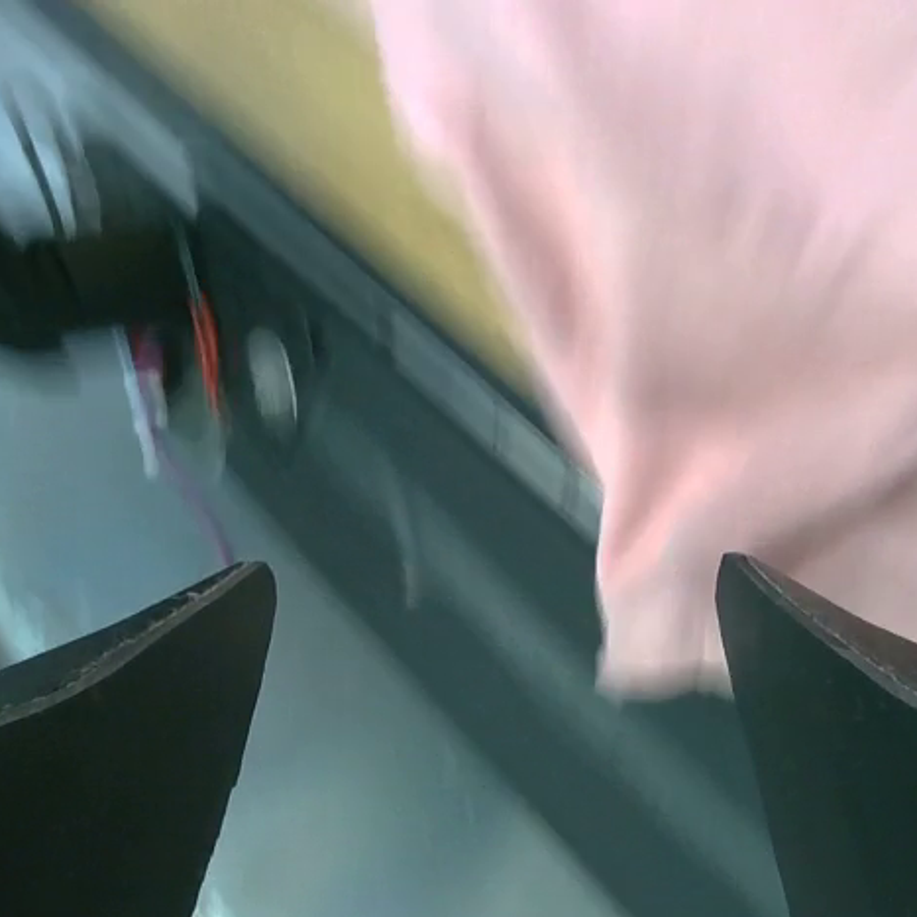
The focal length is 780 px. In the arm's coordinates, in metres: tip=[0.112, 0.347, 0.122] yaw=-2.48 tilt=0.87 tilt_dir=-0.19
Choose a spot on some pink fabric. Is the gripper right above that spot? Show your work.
Pink fabric: pixel (784, 230)
Going straight down, the gripper lands at: (717, 468)
Gap right in the image ≈ 0.017 m
Gap up in the image ≈ 0.066 m
Image right, in the arm's axes = (cos(yaw), sin(yaw)) = (cos(-2.48), sin(-2.48)) = (-0.789, -0.614)
Image up, in the arm's axes = (-sin(yaw), cos(yaw)) = (0.614, -0.789)
Move = gap right · image right + gap up · image up = 0.017 · (-0.789, -0.614) + 0.066 · (0.614, -0.789) = (0.027, -0.063) m
Target = tip + move = (0.112, 0.347) + (0.027, -0.063) = (0.139, 0.284) m
Length of the move = √(0.027² + (-0.063)²) = 0.069 m
Lined up (within 0.02 m)? 0.069 ≥ 0.02, so no
